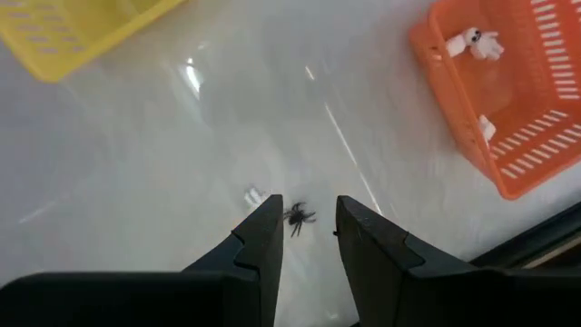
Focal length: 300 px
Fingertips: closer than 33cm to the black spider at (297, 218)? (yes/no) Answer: Yes.
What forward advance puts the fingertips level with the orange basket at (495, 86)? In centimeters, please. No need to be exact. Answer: 15cm.
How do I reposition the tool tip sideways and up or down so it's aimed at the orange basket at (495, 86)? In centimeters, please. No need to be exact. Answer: Right by 16cm, then up by 3cm.
